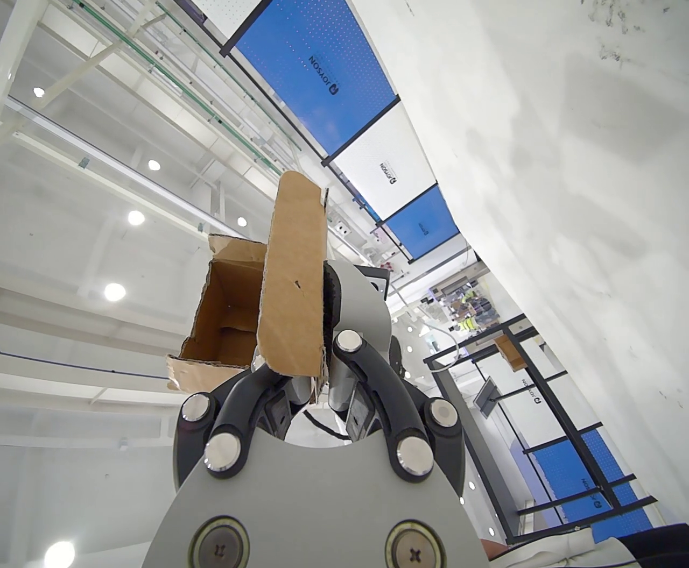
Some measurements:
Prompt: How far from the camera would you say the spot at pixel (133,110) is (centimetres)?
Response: I'd estimate 358.5 centimetres.

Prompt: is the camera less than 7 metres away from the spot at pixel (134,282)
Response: yep

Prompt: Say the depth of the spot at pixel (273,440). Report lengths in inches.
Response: The depth is 2.5 inches.

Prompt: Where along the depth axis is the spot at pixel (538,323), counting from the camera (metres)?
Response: 0.538 metres from the camera.

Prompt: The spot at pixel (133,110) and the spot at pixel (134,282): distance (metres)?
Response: 2.523 metres

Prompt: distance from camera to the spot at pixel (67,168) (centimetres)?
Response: Its depth is about 286.6 centimetres.

